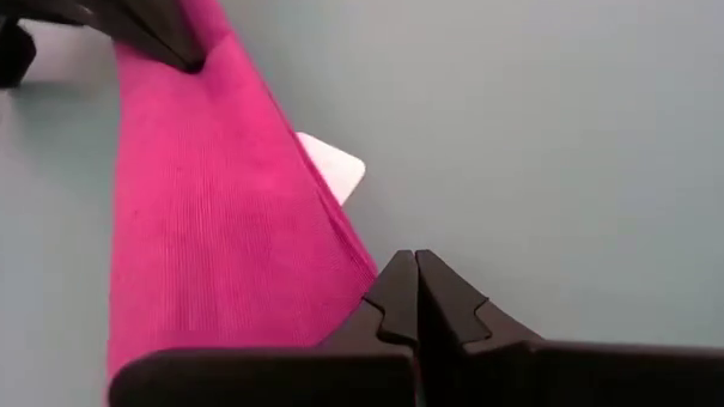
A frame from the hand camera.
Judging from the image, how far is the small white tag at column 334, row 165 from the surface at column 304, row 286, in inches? 1.8 inches or so.
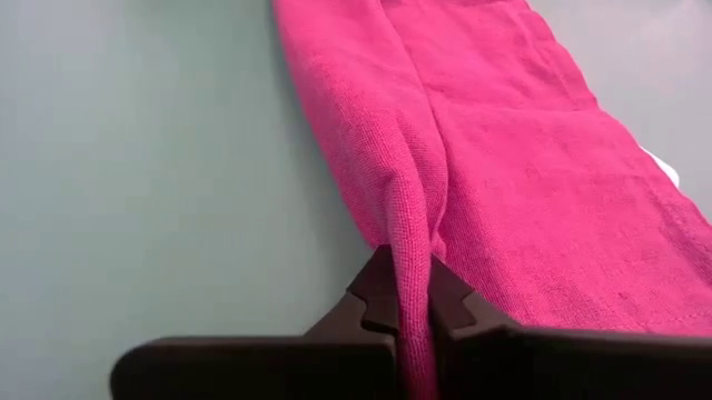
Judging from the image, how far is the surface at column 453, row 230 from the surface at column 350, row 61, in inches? 3.1 inches or so.
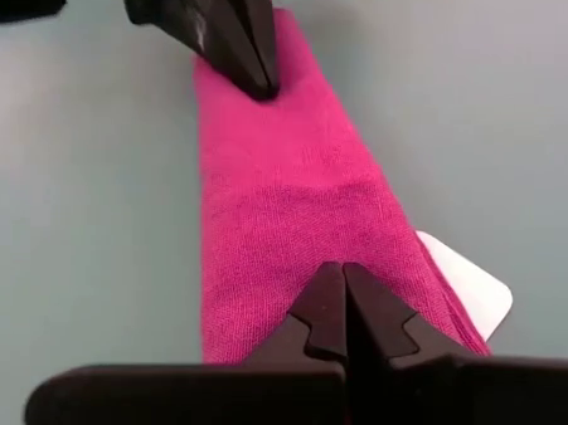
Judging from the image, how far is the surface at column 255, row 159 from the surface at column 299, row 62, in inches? 2.3 inches or so.
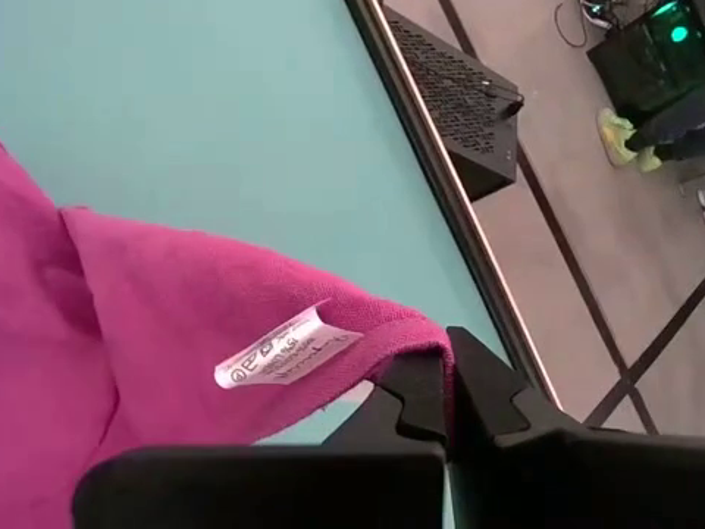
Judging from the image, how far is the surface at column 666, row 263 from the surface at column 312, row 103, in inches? 88.4 inches or so.
